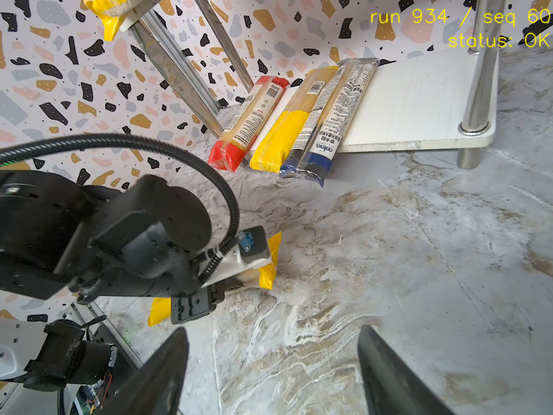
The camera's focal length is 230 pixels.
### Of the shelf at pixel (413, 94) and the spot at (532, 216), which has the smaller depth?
The spot at (532, 216).

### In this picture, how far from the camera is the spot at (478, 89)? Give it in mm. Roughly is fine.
Around 252 millimetres.

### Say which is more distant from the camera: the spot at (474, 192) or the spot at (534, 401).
My answer is the spot at (474, 192).

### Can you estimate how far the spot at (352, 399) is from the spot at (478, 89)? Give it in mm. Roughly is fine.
Approximately 344 millimetres.

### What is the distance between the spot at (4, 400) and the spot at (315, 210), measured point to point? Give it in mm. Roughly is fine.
Around 864 millimetres, point to point.

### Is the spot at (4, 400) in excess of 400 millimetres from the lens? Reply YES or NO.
YES.

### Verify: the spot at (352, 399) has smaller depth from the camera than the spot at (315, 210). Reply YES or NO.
YES.

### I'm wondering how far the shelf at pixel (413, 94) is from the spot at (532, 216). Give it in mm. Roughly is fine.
My estimate is 219 millimetres.

